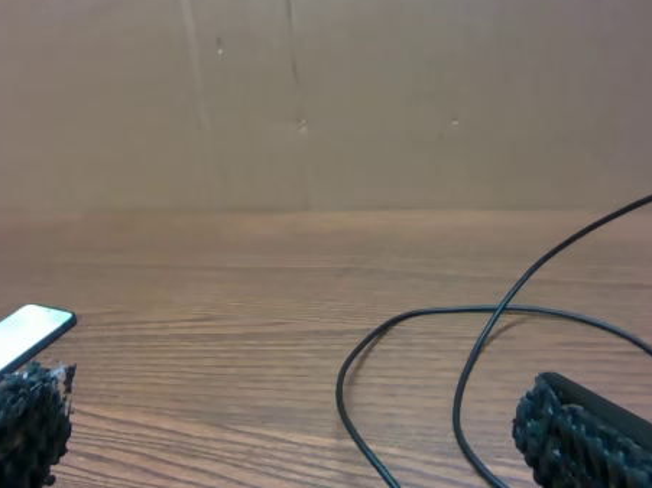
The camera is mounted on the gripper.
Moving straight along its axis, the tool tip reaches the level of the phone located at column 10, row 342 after 0.27 meters.
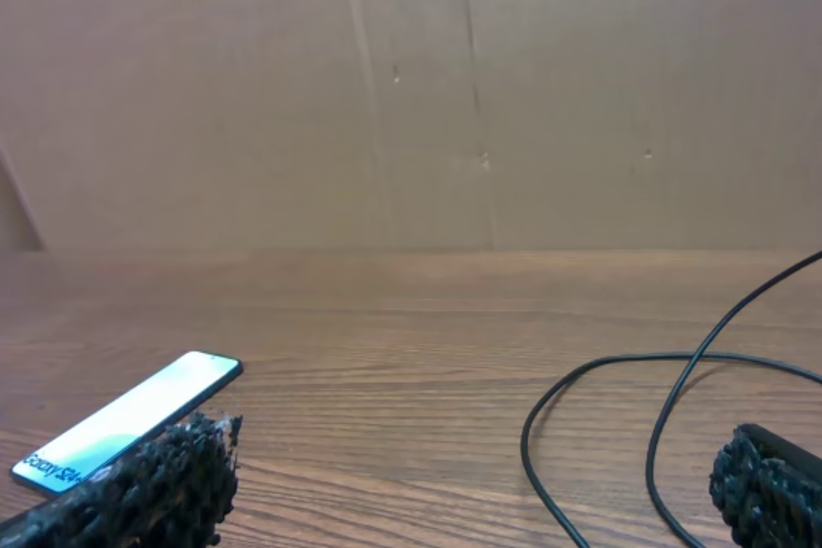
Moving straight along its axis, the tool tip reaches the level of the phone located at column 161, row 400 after 0.26 meters.
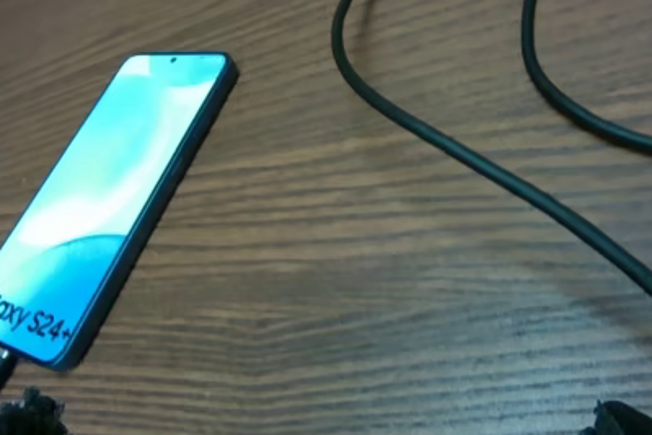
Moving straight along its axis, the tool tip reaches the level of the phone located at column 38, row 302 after 0.11 meters.
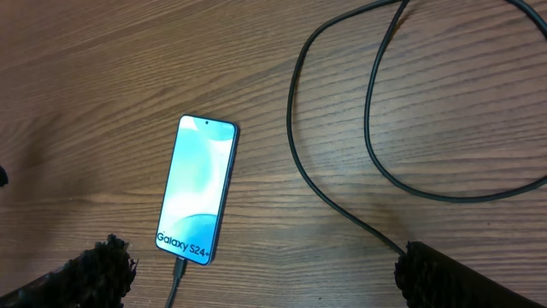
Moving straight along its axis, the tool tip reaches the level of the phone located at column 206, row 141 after 0.21 meters.
